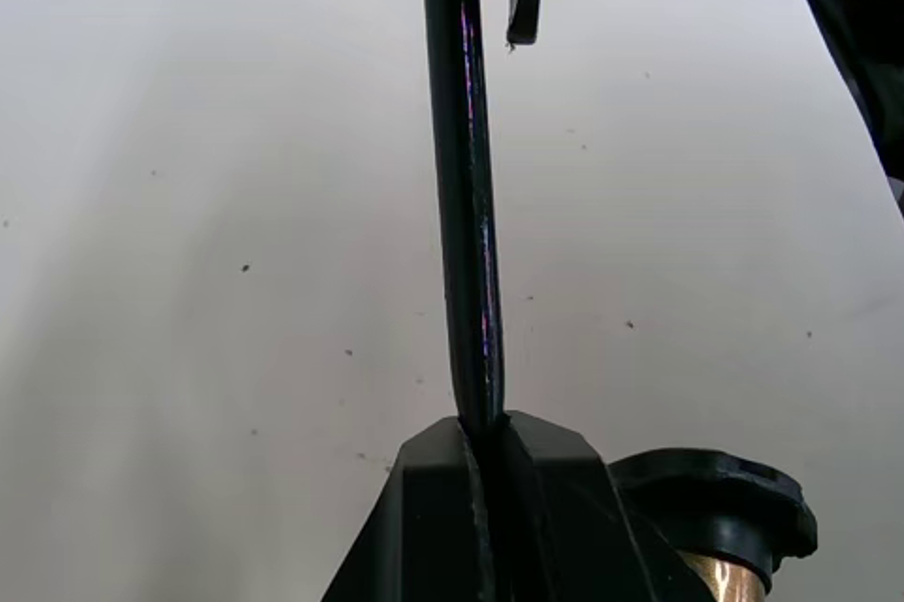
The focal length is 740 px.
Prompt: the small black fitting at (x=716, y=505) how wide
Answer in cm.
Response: 1.9 cm

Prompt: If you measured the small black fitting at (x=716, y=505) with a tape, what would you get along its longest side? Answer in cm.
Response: 4.0 cm

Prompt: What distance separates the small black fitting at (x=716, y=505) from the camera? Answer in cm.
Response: 13.7 cm

